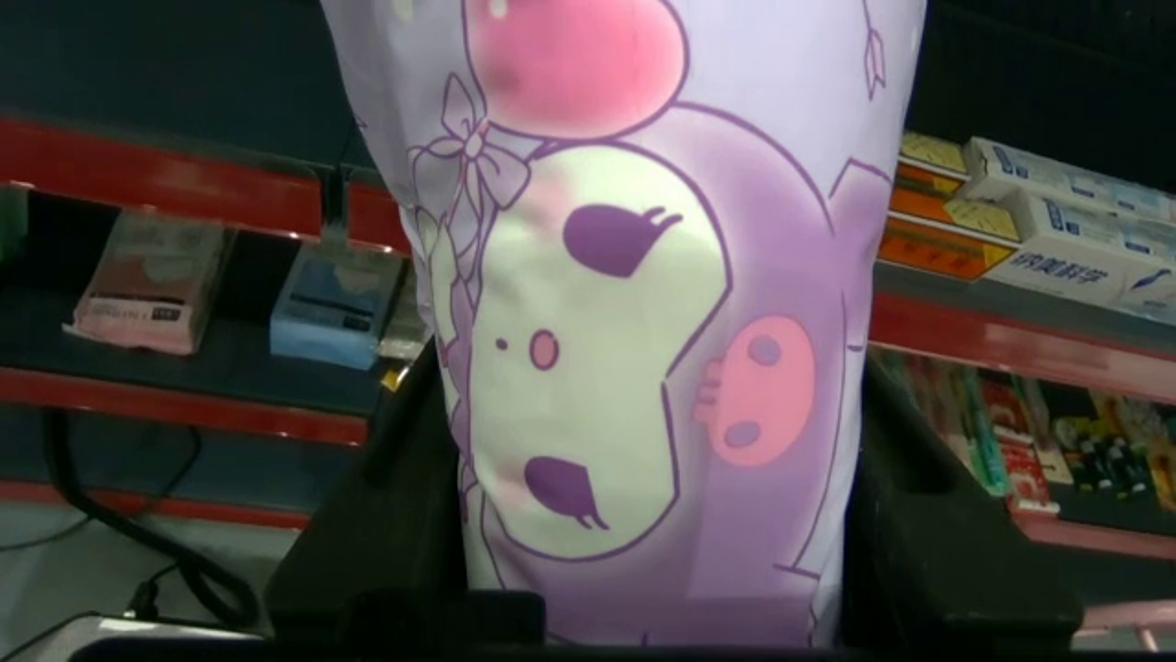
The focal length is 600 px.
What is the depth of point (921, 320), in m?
0.40
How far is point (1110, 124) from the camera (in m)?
0.57
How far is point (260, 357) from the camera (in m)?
0.70
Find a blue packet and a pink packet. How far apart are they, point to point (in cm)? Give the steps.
Blue packet: pixel (331, 300), depth: about 70.4 cm
Pink packet: pixel (151, 276), depth: about 67.9 cm
Offset across the image: about 19.7 cm
Depth offset = 70.4 - 67.9 = 2.5 cm
Straight-line distance = sqrt(offset across the image^2 + depth offset^2) = sqrt(19.7^2 + 2.5^2) = 19.9 cm
